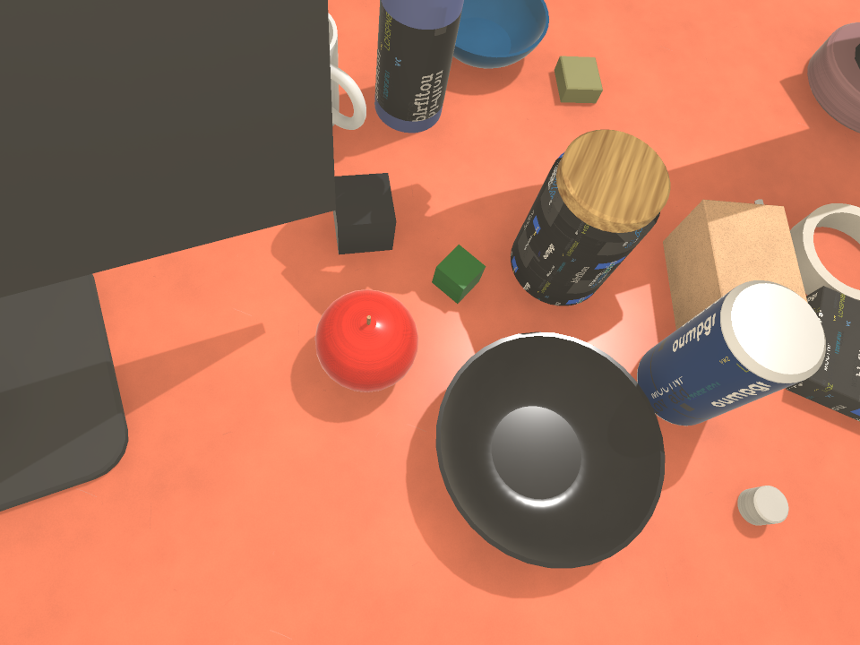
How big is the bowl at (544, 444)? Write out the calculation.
Real span ~ 15.5 cm
Endpoints: (464, 364), (636, 536)
Span in the image = sqrt((636 - 464)**2 + (536 - 364)**2) = 243 px
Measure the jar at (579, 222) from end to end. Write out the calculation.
Real span ~ 13.6 cm
Endpoints: (524, 288), (646, 144)
Span in the image = sqrt((646 - 524)**2 + (288 - 144)**2) = 189 px
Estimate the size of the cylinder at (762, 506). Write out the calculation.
Real span ~ 2.5 cm
Endpoints: (760, 487), (765, 524)
Span in the image = sqrt((765 - 760)**2 + (524 - 487)**2) = 37 px
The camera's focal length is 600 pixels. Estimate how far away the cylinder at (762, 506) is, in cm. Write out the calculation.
Depth = focal length * real span / span in the image = 600 * 2.5 / 37 = 40.5 cm
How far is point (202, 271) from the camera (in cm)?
45.4
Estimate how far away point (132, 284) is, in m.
0.444
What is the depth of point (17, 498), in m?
0.372
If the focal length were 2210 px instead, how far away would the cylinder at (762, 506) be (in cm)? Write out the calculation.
Depth = focal length * real span / span in the image = 2210 * 2.5 / 37 = 149.3 cm
